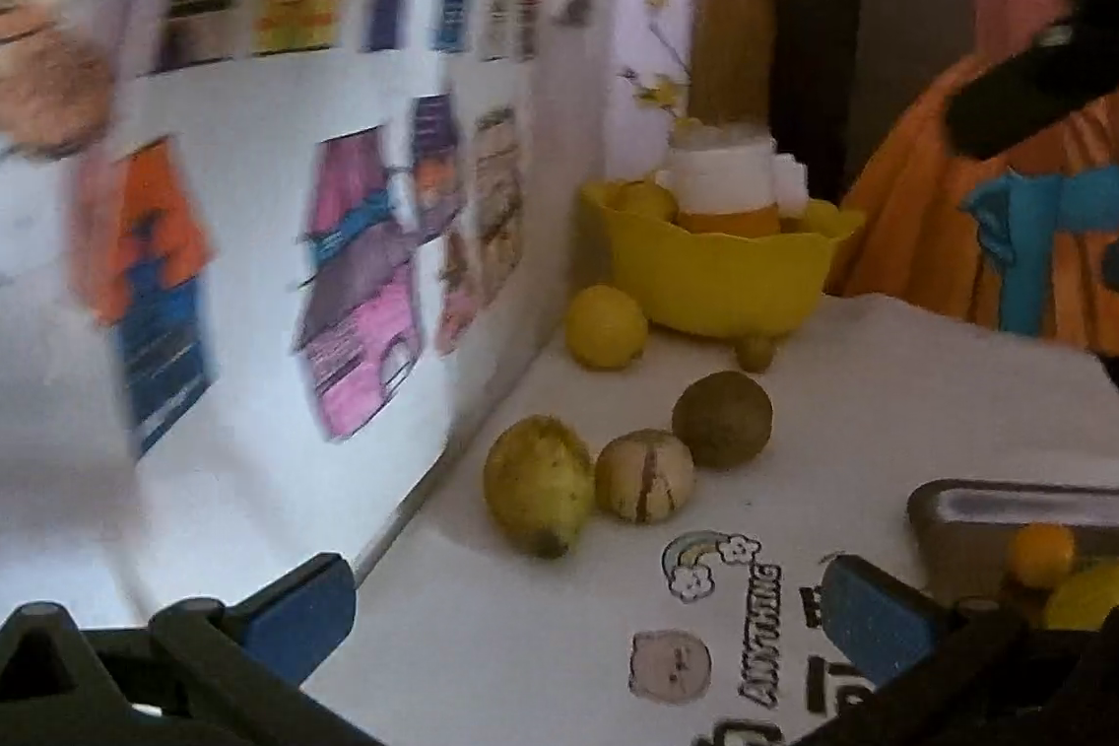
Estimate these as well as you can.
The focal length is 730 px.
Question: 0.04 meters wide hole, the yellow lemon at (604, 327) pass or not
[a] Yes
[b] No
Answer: b

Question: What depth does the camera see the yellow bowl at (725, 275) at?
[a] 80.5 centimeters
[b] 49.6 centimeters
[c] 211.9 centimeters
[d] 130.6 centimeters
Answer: b

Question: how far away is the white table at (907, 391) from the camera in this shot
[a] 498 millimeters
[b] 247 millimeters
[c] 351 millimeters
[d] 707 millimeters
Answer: a

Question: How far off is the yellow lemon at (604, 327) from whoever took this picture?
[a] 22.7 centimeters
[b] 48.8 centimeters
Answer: b

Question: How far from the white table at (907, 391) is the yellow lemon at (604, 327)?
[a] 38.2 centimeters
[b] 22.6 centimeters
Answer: b

